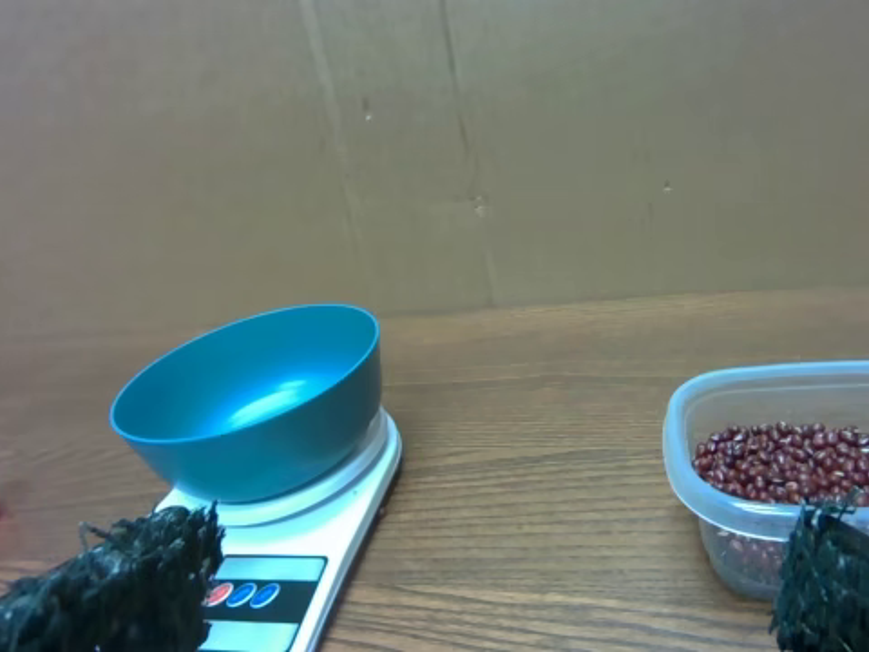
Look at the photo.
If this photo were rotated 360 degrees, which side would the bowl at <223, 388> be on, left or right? left
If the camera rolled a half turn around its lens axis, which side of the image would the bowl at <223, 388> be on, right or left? right
